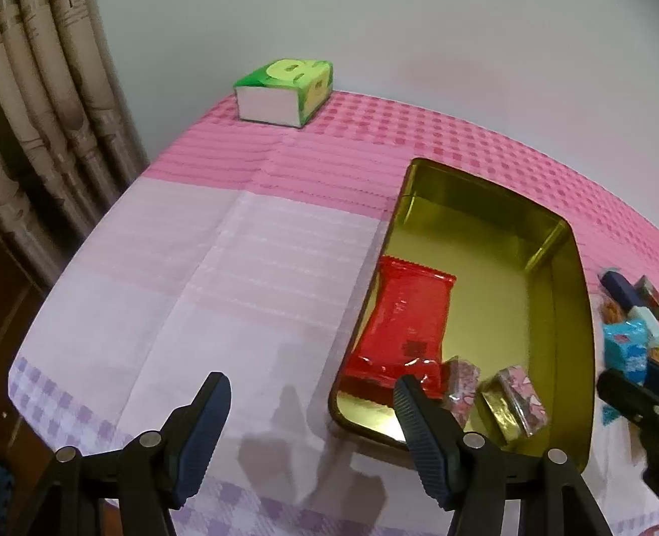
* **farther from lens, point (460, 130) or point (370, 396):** point (460, 130)
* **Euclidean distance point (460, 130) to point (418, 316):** 36 cm
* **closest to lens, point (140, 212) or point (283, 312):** point (283, 312)
